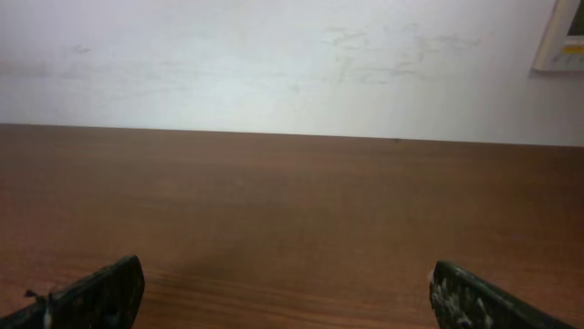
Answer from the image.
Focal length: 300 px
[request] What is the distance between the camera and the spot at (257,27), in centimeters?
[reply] around 55.0 cm
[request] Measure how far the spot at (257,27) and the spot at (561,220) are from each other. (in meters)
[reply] around 0.549 m
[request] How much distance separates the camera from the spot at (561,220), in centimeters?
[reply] around 37.5 cm
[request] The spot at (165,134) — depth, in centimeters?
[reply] around 64.9 cm
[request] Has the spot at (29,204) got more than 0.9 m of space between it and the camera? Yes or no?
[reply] no
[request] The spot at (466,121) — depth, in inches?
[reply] around 22.6 in
